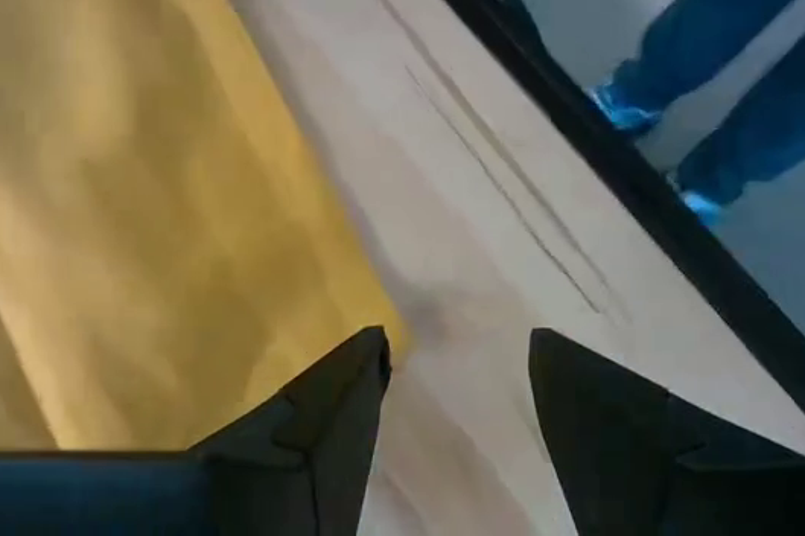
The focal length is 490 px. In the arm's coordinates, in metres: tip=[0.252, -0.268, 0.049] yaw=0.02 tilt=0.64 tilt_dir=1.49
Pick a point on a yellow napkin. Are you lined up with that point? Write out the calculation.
Yellow napkin: at (146, 276)
Where the gripper would land if it went straight down: (426, 373)
Offset right in the picture ≈ -0.093 m
Offset up in the picture ≈ 0.031 m
Picture right, in the arm's axes = (cos(yaw), sin(yaw)) = (cos(0.02), sin(0.02)) = (1.000, 0.020)
Picture up, in the arm's axes = (-sin(yaw), cos(yaw)) = (-0.020, 1.000)
Move = offset right × picture right + offset up × picture up = -0.093 × (1.000, 0.020) + 0.031 × (-0.020, 1.000) = (-0.094, 0.029) m
New position = tip + move = (0.252, -0.268) + (-0.094, 0.029) = (0.158, -0.239) m
Length of the move = √((-0.094)² + 0.029²) = 0.098 m
Lined up (within 0.02 m)? 0.098 ≥ 0.02, so no
